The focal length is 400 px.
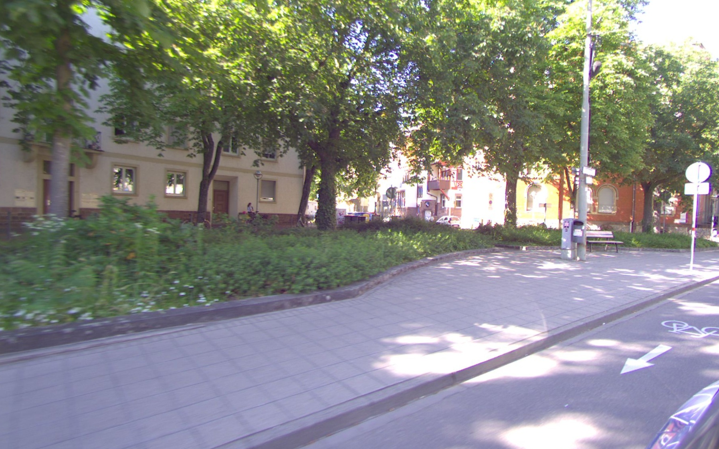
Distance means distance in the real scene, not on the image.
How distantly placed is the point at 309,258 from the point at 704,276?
10876mm

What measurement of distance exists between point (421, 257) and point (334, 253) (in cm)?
387

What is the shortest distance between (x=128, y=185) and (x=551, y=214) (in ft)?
114

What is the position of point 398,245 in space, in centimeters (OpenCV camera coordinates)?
(93, 48, 942)

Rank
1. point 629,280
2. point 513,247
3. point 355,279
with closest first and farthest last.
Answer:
1. point 355,279
2. point 629,280
3. point 513,247

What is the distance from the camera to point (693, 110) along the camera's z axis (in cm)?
2155

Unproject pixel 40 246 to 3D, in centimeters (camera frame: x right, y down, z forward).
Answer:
(-469, 31, 593)

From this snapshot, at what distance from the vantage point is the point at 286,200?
3102 cm

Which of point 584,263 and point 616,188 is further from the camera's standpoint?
point 616,188

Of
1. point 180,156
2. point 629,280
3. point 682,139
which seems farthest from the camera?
point 180,156

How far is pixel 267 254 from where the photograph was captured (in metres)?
6.28

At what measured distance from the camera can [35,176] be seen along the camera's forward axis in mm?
19412

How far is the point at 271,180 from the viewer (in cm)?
3032

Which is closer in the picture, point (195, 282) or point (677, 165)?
point (195, 282)

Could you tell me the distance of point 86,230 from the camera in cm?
583

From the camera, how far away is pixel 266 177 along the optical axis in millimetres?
29891

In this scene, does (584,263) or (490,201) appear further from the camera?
(490,201)

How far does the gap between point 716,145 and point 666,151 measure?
4.44 m

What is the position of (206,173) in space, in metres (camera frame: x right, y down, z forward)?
(-8.62, -2.78, 22.54)

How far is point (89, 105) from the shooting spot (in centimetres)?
681

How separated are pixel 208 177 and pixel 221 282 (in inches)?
759

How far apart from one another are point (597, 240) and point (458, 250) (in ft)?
25.3

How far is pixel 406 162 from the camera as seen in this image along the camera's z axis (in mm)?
19695
